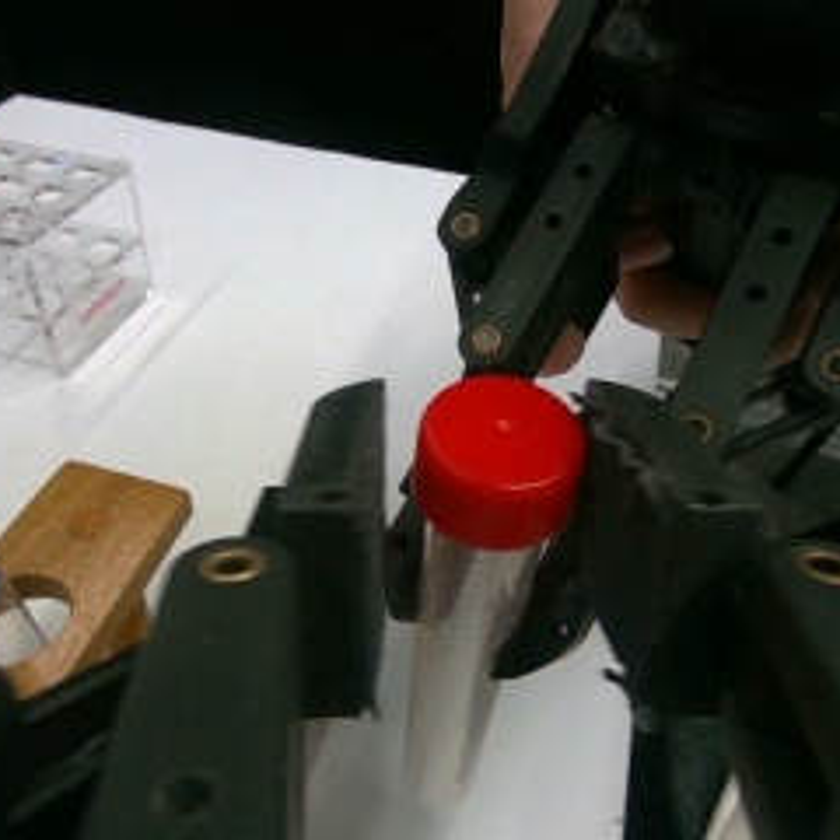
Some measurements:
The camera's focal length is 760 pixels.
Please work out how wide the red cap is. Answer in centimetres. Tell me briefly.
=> Looks like 2.1 centimetres.
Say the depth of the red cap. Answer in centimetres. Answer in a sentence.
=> Its depth is about 9.5 centimetres.
